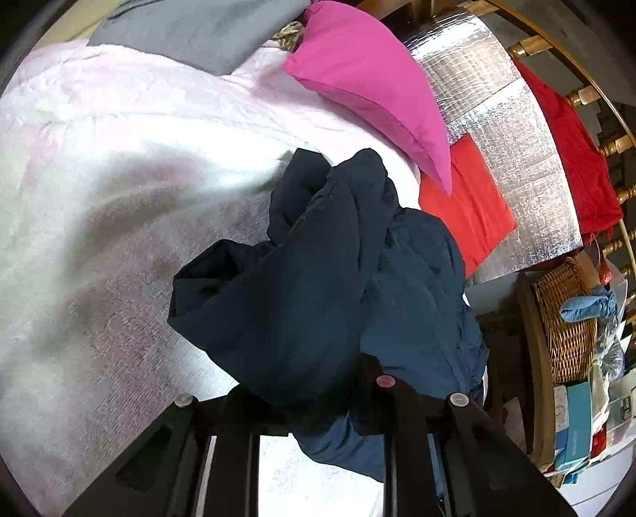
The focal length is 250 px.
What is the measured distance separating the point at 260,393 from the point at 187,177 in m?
0.17

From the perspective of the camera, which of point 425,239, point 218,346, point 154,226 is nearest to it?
point 218,346

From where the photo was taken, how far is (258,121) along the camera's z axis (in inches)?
10.38

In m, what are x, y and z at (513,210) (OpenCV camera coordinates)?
(0.769, -0.239, 0.703)

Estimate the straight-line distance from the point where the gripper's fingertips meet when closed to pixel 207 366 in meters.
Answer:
0.07

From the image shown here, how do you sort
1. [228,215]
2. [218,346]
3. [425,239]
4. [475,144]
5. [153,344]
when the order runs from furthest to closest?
[475,144] > [425,239] > [228,215] > [153,344] > [218,346]

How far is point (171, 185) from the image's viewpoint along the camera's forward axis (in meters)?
0.15

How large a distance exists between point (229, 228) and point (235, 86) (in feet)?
0.85

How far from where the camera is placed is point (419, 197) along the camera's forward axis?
2.006 feet

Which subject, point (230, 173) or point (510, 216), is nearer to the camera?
point (230, 173)

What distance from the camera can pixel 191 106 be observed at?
0.19 meters

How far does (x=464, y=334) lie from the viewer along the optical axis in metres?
0.31

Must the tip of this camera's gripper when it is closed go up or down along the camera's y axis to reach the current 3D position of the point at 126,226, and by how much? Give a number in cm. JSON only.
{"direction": "up", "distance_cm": 6.5}

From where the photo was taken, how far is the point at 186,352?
0.13m

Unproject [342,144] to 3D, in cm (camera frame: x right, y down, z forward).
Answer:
(4.1, -21.6, 37.2)

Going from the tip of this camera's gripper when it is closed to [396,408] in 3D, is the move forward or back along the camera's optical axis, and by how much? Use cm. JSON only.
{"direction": "back", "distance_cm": 6.7}

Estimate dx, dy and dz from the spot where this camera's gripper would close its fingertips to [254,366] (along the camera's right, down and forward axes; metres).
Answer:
(-0.021, -0.003, -0.055)

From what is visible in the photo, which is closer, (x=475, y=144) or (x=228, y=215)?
(x=228, y=215)

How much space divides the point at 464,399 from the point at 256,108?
367 mm

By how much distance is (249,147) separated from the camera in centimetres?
22.4

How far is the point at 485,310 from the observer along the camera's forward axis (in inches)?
40.30

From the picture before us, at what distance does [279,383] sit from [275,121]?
13.50 inches

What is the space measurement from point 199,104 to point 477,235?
0.82 meters

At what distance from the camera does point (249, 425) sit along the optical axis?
0.06 m

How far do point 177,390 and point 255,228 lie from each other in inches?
5.59

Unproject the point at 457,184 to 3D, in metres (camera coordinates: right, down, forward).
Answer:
(0.442, -0.275, 0.642)

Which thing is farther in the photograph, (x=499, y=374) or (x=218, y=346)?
(x=499, y=374)
